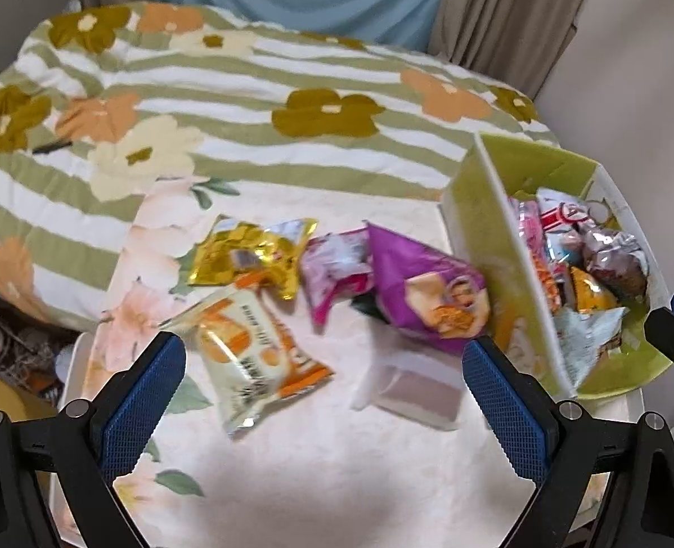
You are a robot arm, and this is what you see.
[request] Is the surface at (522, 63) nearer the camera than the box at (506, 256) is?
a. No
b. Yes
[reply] a
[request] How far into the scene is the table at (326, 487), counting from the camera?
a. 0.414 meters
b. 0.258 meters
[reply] b
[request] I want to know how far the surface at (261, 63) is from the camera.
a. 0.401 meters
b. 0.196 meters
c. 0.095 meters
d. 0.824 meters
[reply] d
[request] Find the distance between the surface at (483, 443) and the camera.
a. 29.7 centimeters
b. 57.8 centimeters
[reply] a
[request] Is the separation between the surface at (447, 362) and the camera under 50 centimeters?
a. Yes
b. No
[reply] a
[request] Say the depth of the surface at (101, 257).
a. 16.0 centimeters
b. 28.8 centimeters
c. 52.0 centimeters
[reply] c
